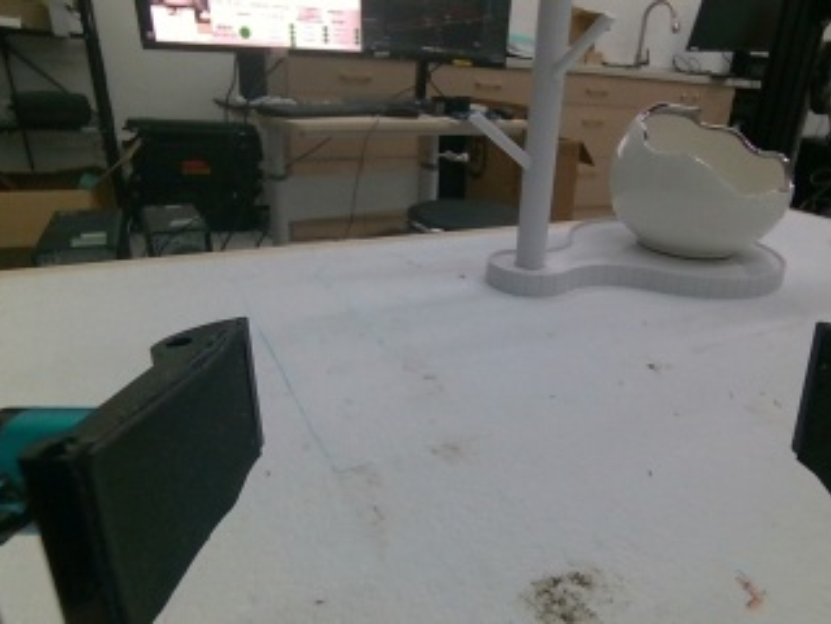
The white bowl: how wide? [cm] Digits only. 12.4
